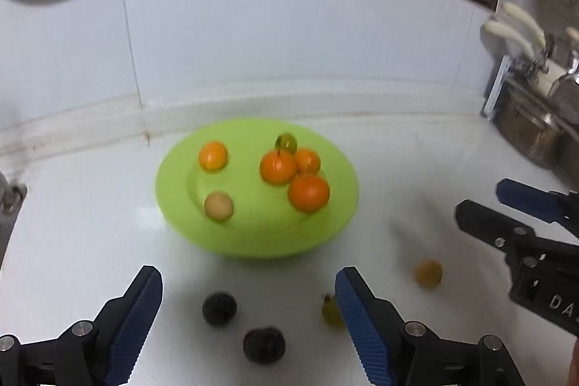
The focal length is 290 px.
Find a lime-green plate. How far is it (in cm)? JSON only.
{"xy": [266, 227], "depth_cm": 27.5}
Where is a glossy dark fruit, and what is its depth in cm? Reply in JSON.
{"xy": [264, 345], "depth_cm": 18.0}
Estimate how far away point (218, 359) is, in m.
0.192
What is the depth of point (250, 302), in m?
0.227
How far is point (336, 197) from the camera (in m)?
0.291
